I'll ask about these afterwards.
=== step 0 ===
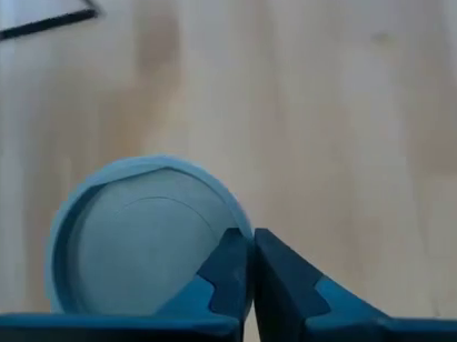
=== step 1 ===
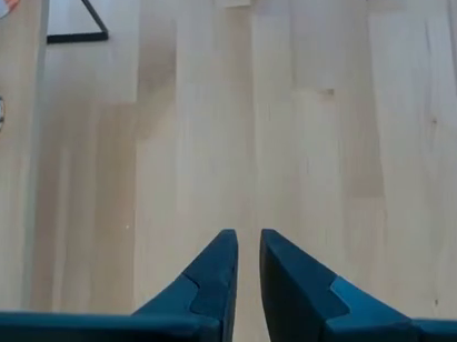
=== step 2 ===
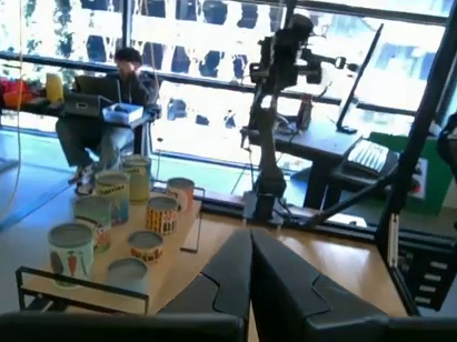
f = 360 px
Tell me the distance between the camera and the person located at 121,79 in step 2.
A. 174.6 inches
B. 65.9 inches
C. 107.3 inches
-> C.
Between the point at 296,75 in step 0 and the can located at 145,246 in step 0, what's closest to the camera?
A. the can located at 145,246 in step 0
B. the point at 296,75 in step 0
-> A.
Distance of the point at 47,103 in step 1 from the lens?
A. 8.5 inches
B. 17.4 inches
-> B.
